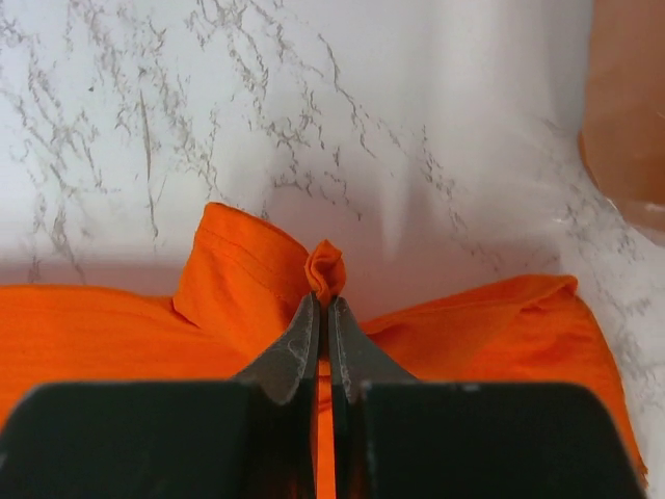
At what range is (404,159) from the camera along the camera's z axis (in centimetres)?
21.0

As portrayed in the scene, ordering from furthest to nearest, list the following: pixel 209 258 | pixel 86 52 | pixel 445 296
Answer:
pixel 86 52
pixel 445 296
pixel 209 258

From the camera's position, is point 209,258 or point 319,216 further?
point 319,216

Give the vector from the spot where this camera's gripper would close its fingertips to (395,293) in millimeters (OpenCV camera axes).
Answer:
(37, 3, 74)

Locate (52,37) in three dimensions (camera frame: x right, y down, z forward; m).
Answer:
(-0.169, -0.129, 0.244)

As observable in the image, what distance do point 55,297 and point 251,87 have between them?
7.08 inches

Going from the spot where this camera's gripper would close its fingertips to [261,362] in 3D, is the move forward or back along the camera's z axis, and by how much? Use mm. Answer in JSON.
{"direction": "back", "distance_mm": 61}

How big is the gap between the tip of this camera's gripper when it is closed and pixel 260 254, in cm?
4.6

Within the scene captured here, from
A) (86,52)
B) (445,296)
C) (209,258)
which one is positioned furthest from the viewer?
(86,52)

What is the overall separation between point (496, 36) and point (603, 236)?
109 millimetres

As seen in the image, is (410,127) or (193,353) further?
(193,353)

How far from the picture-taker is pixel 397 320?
0.20 m

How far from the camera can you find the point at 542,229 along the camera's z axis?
0.20 meters

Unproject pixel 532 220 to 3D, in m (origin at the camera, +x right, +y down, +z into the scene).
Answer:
(0.101, -0.015, 0.202)

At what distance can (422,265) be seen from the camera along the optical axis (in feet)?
0.71

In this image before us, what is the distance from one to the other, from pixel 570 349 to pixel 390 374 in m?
0.16

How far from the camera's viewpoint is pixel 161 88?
0.23 m

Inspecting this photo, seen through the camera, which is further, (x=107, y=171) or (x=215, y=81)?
(x=107, y=171)

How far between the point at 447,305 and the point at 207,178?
15.2cm

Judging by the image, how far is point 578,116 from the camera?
19.0 cm

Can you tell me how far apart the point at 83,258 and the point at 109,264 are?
20mm

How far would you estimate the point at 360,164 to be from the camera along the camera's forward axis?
0.22 meters

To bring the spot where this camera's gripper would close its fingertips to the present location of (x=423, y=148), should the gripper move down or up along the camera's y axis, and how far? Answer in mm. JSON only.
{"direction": "up", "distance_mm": 73}

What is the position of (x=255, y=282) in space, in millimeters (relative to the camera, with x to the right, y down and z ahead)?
(-33, 14, 178)

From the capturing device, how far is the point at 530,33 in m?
0.19

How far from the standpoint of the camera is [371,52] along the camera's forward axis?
0.674 ft

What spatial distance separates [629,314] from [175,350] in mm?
244
